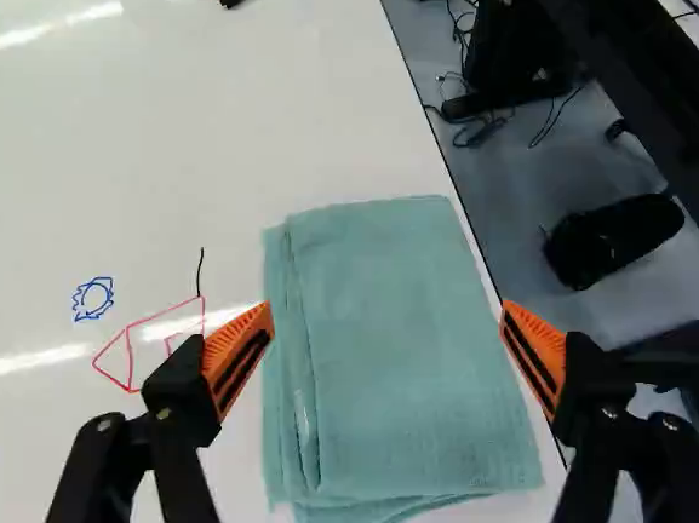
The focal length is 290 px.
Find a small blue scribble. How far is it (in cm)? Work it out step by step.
Position in the image: (93, 298)
Edge pixels: (91, 280), (95, 319)
Size in the image = √((95 - 91)² + (319 - 280)²) = 39 px
Real size ≈ 3.7 cm
Depth = focal length · real size / size in the image = 290 · 3.7 / 39 = 27.5 cm
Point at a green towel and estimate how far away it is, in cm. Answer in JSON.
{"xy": [397, 419], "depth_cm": 21.7}
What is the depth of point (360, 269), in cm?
25.0
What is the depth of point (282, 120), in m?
0.325
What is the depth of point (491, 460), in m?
0.209
